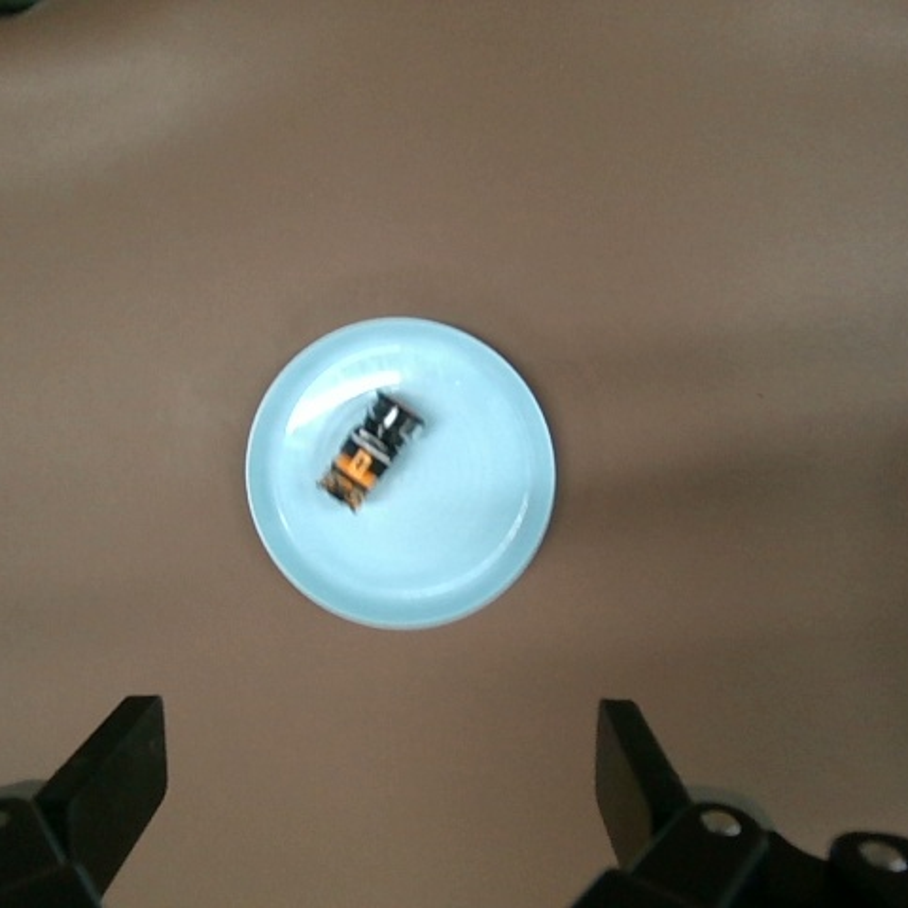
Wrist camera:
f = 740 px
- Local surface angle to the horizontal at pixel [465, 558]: 10 deg
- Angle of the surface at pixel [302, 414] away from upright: 76 deg
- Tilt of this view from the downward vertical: 6 deg
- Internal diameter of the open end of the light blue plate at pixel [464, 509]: 175 millimeters
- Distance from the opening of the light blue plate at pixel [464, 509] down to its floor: 13 millimeters
